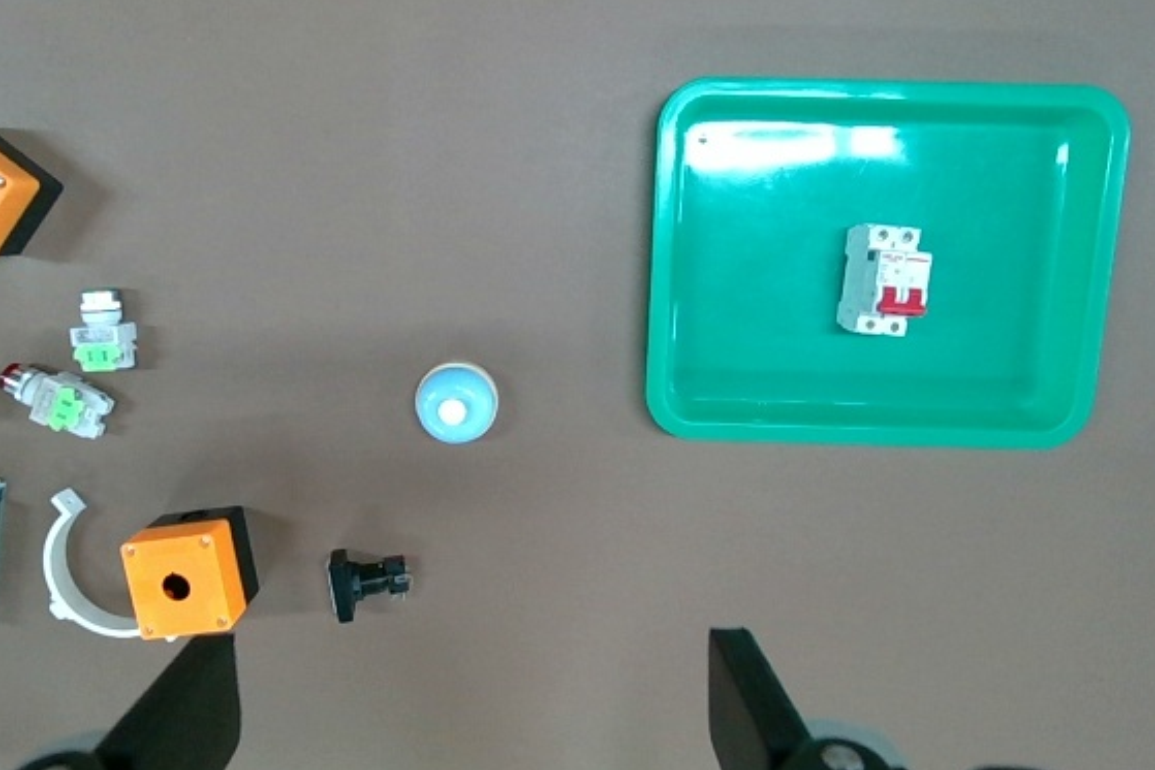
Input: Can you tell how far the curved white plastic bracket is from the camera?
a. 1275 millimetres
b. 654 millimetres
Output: b.
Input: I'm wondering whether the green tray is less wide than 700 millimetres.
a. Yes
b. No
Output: a.
